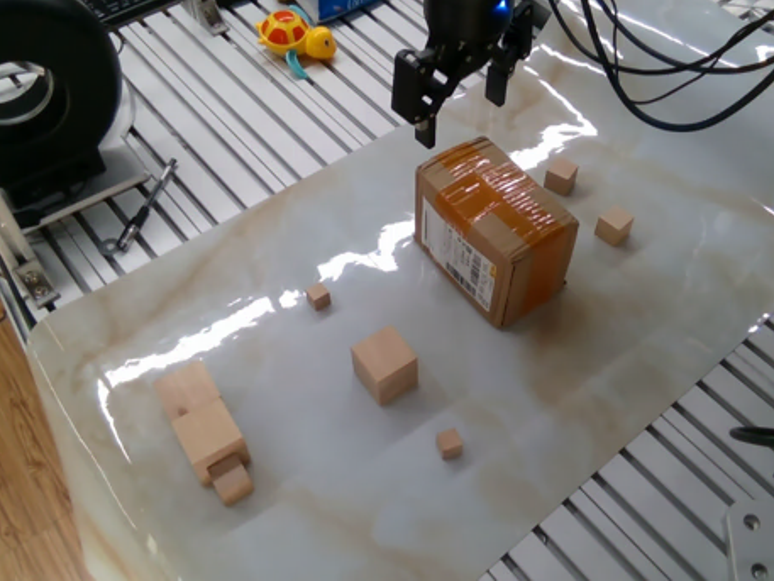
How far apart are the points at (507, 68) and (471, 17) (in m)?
0.113
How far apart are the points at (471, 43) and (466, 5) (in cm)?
5.8
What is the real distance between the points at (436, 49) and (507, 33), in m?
0.107
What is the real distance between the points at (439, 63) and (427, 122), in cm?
6.1
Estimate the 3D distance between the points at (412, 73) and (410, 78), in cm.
0.6
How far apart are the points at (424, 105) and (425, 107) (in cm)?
0.3
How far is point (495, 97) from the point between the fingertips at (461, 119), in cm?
4.3
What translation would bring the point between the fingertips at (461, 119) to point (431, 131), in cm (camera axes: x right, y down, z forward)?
-2.8, 1.9, -4.0
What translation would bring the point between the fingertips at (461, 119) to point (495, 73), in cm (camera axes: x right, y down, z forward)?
3.2, -4.2, -0.6
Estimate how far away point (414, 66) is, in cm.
63.2
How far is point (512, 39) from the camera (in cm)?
73.3
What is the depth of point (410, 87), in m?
0.648
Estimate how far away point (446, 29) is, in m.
0.629
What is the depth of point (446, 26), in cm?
62.6
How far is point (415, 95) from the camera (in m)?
0.654
